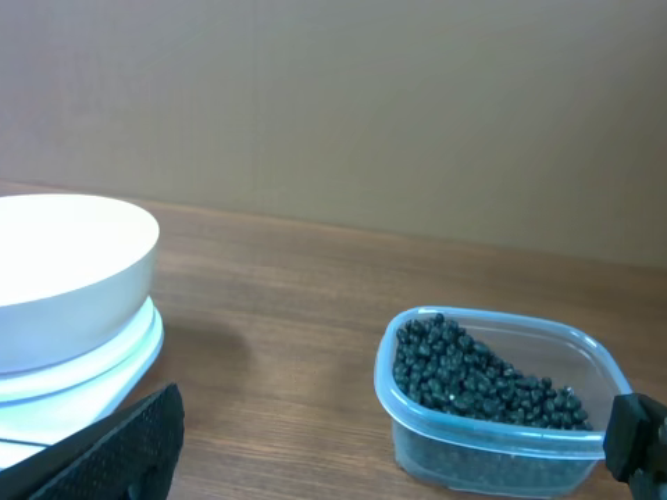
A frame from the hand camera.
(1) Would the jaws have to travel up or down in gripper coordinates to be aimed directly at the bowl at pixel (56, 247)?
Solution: down
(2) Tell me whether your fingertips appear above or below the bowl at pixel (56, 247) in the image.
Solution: below
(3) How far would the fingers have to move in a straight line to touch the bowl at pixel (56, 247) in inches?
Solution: 15.5 in
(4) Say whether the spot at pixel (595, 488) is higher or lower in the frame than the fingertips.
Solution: lower
